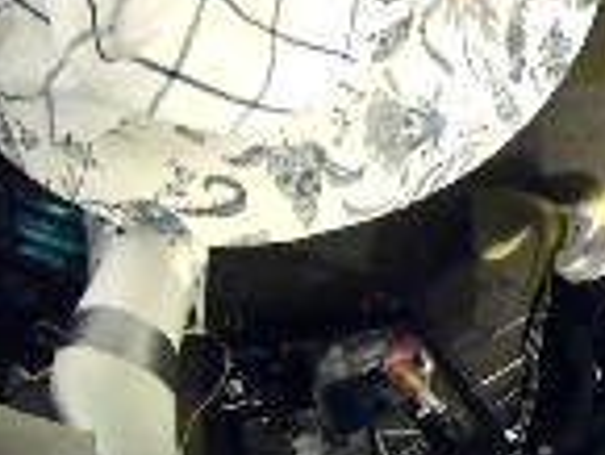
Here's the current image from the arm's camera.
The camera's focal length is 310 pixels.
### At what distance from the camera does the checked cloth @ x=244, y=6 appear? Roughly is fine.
17cm

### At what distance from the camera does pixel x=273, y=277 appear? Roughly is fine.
131cm

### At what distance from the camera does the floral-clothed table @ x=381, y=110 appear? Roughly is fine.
27cm

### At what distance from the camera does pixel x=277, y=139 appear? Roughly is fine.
27cm

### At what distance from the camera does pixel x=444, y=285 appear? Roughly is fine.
153cm

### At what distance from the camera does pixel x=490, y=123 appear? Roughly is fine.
29cm

